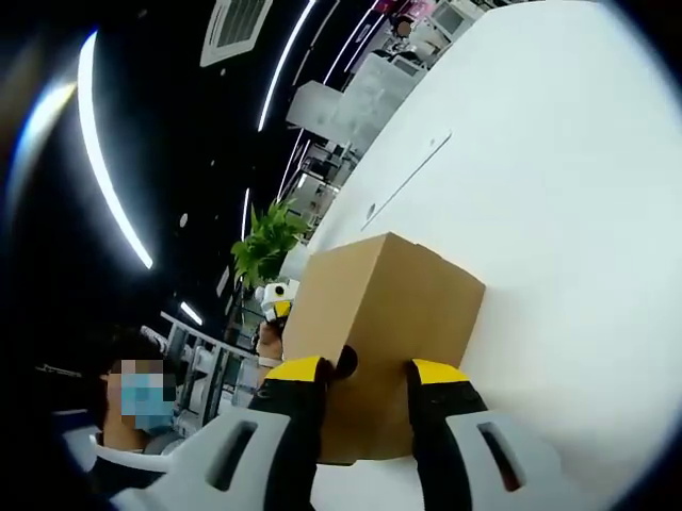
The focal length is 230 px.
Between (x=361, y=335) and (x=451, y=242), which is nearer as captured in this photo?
(x=361, y=335)

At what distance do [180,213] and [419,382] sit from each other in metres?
3.59

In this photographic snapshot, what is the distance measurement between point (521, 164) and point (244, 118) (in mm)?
4179

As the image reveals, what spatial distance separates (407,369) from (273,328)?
0.42 metres

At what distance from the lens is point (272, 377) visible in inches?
3.38

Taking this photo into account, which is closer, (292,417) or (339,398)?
(292,417)

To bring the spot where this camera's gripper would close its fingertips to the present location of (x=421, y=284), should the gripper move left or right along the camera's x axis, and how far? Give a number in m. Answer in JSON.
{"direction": "right", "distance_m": 0.023}

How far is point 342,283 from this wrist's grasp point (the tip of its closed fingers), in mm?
47

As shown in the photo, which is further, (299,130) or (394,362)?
(299,130)

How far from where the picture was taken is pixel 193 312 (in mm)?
3295

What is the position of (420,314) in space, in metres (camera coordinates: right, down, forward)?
(0.034, 0.030, 0.117)

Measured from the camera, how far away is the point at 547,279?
103 mm

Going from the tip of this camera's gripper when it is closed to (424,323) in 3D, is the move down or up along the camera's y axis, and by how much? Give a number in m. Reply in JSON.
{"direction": "up", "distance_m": 0.020}

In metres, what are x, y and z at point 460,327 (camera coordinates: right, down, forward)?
(0.066, 0.043, 0.128)

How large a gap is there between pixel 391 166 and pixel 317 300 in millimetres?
414

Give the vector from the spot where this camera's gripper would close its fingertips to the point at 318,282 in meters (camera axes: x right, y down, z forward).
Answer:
(-0.050, -0.033, 0.088)

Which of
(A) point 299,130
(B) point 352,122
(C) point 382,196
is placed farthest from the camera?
(A) point 299,130

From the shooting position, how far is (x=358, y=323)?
0.11 meters

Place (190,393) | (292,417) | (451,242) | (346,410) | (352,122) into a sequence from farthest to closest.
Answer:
(190,393), (352,122), (451,242), (346,410), (292,417)

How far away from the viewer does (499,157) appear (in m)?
0.18

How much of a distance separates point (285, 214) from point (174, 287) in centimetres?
345.3

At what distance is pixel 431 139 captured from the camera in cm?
34.6

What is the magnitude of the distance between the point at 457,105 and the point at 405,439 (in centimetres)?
44.9

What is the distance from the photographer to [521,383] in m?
0.09

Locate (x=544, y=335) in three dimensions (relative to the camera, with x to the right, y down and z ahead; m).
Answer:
(0.109, 0.045, 0.092)

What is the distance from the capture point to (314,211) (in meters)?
5.88

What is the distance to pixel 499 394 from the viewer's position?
0.10 metres
